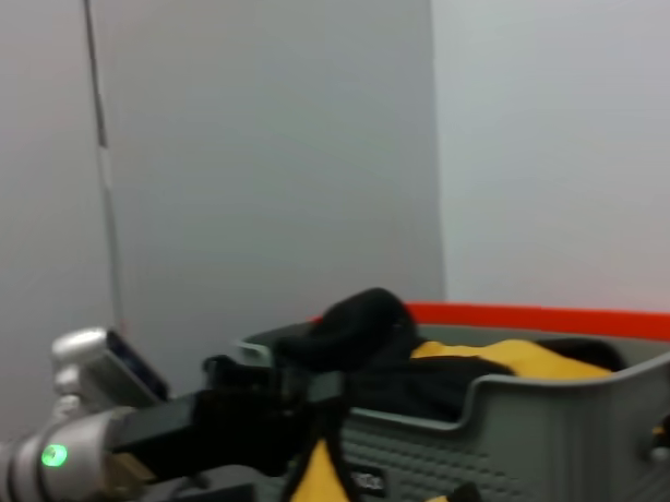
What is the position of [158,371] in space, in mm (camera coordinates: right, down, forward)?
(-187, 128, 705)

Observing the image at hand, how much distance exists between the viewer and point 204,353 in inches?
28.39

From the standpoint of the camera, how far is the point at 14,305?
66.0 centimetres

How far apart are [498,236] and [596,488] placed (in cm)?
38.3

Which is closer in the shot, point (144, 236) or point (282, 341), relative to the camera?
point (282, 341)

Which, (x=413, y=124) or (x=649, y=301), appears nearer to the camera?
(x=649, y=301)

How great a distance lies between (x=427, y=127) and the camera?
2.676 feet

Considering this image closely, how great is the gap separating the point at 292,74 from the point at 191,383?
0.359 metres

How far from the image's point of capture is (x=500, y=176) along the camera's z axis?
0.740 metres

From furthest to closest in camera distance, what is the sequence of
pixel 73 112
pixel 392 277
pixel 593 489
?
pixel 392 277 → pixel 73 112 → pixel 593 489

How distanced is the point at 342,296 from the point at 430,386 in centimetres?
34.1

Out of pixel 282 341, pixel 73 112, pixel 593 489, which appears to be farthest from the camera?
pixel 73 112

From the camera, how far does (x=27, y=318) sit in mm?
665

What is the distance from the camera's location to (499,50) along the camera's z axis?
0.732 metres

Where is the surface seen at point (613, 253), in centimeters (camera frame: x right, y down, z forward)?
(26.1, 0.3, 62.1)

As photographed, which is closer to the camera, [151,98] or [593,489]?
[593,489]

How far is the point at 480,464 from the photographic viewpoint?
0.419 meters

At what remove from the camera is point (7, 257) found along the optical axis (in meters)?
0.655

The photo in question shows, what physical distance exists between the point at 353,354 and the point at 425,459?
12.2 cm

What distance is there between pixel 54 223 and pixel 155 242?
99 millimetres

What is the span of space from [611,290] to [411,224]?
0.260 metres

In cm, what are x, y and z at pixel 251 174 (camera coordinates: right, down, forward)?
(-9.2, -8.5, 73.1)

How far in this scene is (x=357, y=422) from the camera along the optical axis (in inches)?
18.26
